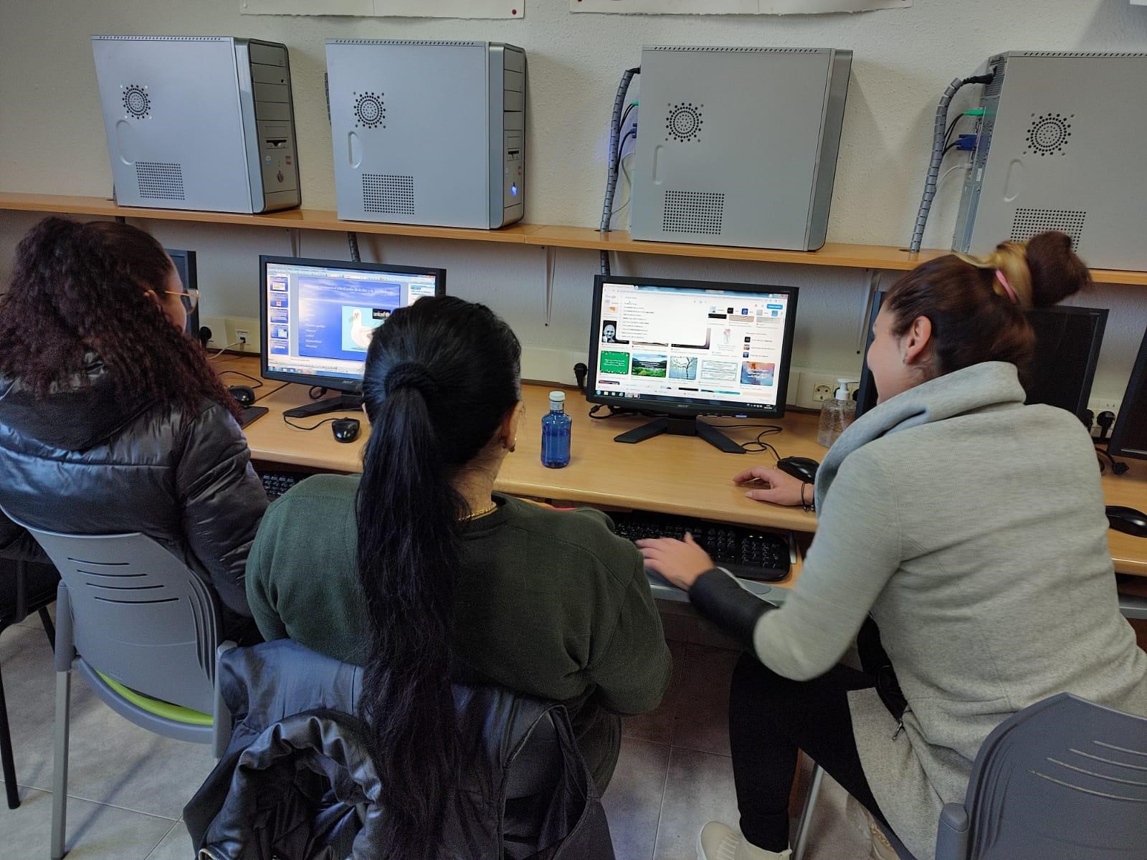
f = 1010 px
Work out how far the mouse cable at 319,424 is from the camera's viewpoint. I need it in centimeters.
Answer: approx. 230.3 cm
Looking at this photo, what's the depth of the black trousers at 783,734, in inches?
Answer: approx. 67.5 in
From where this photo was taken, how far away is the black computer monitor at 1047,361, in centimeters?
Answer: approx. 205.2 cm
